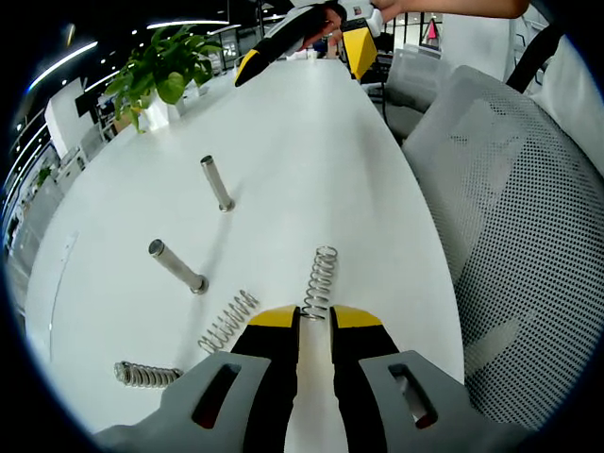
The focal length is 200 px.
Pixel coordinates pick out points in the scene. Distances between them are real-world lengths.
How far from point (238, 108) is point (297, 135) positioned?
0.242 metres

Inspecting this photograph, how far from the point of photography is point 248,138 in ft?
0.933

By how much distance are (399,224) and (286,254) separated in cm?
10.3

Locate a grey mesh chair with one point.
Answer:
(511,237)

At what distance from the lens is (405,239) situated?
15.7 centimetres

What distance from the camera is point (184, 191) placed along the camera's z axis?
213 millimetres

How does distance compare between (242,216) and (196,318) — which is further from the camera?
(242,216)

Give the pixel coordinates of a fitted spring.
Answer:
(146, 375)

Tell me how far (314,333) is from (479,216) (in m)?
0.179

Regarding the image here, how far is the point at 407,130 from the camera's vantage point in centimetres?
97.2

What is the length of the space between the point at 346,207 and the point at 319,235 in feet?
0.133

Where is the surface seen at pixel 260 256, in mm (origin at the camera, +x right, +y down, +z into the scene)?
(-39, 28, 154)

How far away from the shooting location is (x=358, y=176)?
21.0 centimetres

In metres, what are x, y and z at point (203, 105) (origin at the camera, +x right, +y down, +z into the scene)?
(-0.335, -0.364, 0.486)

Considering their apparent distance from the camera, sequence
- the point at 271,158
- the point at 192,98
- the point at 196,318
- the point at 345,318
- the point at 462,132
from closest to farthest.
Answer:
the point at 345,318
the point at 196,318
the point at 462,132
the point at 271,158
the point at 192,98

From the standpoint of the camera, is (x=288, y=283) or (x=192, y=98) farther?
(x=192, y=98)

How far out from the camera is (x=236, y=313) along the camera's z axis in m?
0.123

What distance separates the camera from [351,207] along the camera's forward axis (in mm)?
182

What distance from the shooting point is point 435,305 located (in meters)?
0.118
